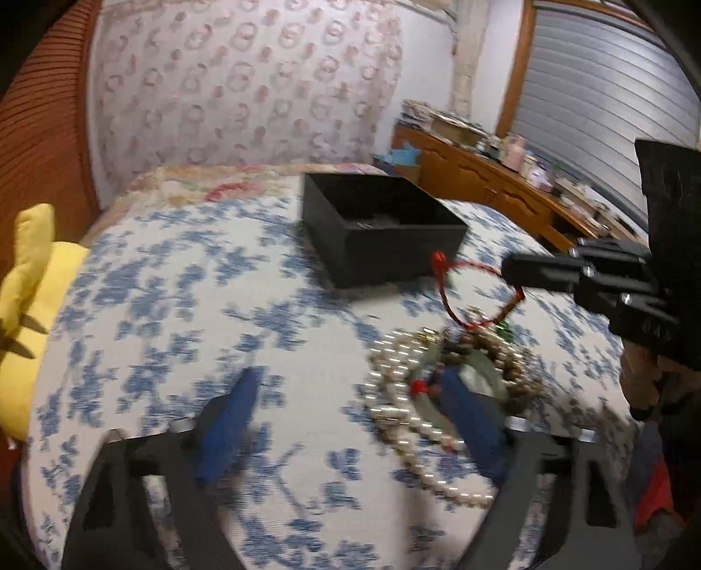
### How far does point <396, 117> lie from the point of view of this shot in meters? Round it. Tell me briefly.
The range from the camera to point <396, 117> is 1.9 meters.

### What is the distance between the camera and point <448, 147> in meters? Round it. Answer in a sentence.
Seen from the camera, point <448, 147> lies at a depth of 1.5 meters.

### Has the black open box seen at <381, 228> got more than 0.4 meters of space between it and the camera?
no

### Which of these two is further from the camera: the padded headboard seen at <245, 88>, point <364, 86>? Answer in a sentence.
For the padded headboard seen at <245, 88> versus point <364, 86>, the deeper object is point <364, 86>.

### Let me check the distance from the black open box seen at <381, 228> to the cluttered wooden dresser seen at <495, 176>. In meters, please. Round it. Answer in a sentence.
Going straight from the black open box seen at <381, 228> to the cluttered wooden dresser seen at <495, 176> covers 1.5 meters.

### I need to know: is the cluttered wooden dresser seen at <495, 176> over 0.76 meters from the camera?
yes

